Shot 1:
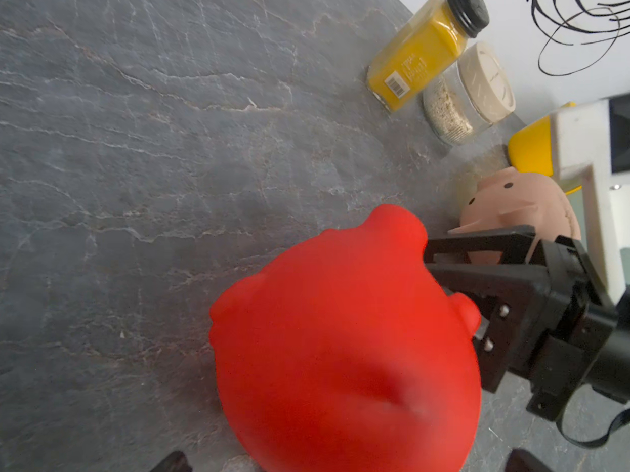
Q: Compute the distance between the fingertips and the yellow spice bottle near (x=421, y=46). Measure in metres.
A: 0.302 m
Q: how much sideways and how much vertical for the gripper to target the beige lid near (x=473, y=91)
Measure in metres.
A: 0.131 m right / 0.078 m up
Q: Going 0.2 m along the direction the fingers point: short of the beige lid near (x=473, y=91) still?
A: Yes
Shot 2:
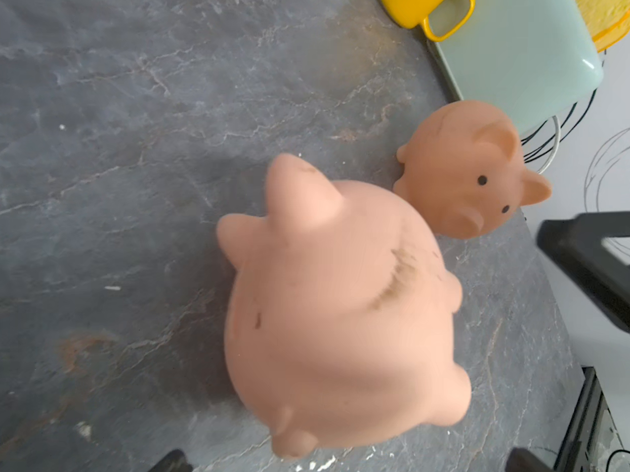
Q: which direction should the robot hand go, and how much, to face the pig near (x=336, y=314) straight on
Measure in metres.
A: 0.003 m left / 0.024 m up
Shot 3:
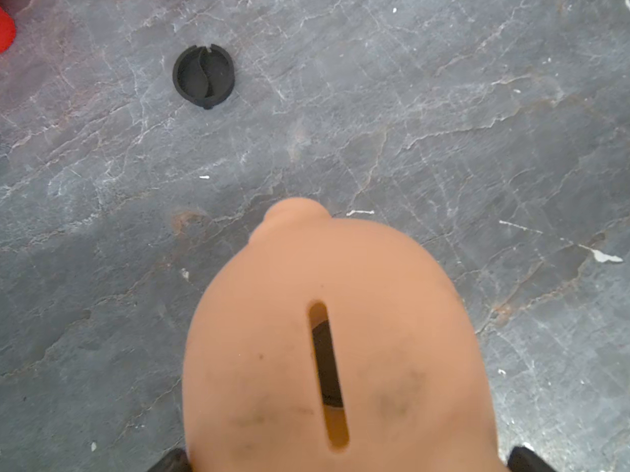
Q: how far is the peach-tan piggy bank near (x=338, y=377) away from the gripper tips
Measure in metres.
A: 0.029 m
